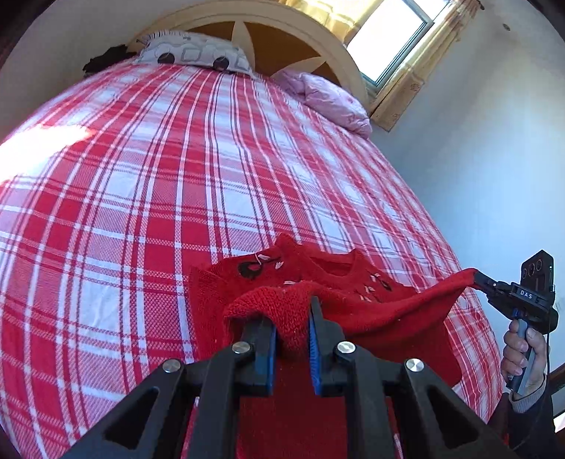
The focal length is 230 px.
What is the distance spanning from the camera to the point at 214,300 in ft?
0.63

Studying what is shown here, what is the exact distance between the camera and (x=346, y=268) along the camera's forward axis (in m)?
0.34

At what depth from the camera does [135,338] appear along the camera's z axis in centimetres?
15.1

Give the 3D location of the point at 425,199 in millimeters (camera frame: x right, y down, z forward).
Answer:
(1249, -280, 1706)

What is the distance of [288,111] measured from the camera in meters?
0.84

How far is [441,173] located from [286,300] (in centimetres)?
208.1

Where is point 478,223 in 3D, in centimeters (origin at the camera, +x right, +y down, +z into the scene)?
(146.6, -7.9, 124.0)

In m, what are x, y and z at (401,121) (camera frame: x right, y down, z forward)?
(1.060, -1.000, 1.696)

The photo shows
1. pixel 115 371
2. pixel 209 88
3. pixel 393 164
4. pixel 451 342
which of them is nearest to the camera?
pixel 115 371

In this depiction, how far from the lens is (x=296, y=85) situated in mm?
1089

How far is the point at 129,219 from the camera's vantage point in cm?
22.1

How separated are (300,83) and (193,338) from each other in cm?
128.8

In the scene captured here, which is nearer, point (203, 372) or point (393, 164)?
point (203, 372)

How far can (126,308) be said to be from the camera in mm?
164

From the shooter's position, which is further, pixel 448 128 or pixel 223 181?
pixel 448 128

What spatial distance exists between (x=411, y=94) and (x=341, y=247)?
1822 mm

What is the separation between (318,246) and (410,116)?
2.02m

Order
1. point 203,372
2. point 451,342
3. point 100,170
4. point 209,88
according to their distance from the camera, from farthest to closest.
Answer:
1. point 209,88
2. point 451,342
3. point 100,170
4. point 203,372

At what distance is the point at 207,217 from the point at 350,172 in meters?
0.53

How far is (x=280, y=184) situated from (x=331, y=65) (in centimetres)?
142.1

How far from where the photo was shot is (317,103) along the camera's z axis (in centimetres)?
104.9

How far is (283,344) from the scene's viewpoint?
8.7 centimetres
